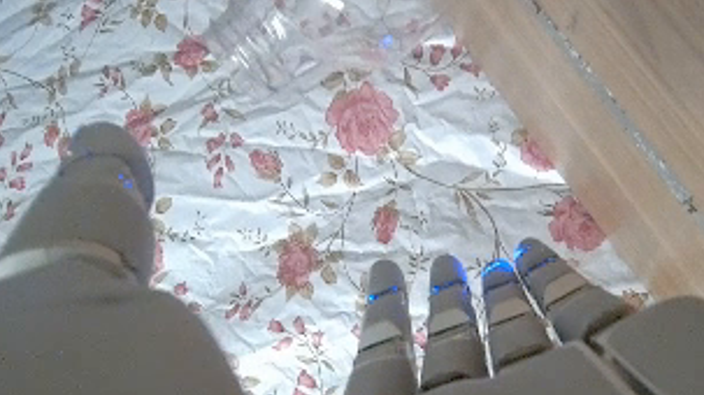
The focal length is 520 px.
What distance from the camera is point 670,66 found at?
8.37 inches

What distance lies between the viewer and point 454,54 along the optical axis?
0.61 metres

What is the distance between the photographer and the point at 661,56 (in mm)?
215

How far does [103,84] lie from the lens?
0.77 metres

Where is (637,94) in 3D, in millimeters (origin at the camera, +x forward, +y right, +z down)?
(257, 148, -49)

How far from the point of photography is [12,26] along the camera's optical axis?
84.3 centimetres

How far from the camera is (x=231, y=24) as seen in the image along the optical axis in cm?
71.0

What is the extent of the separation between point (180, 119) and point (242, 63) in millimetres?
103

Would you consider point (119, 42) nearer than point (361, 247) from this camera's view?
No

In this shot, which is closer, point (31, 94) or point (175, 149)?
point (175, 149)

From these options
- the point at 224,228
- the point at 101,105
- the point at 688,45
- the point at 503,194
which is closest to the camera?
the point at 688,45

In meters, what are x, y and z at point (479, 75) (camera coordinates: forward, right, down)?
(0.592, 0.148, -0.125)

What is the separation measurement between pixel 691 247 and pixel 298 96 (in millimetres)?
469

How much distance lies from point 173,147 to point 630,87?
1.879ft

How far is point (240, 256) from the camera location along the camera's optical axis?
0.66m

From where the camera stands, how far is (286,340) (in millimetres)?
608

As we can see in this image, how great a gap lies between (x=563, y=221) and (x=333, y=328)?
0.28 metres

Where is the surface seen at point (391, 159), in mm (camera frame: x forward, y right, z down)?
(617, 51, -39)

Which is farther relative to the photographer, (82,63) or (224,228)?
(82,63)

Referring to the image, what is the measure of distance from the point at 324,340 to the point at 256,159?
220 mm

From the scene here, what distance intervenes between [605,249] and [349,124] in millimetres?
319

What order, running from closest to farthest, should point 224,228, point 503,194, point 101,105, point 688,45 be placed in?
1. point 688,45
2. point 503,194
3. point 224,228
4. point 101,105

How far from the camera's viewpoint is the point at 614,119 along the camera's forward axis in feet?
1.00
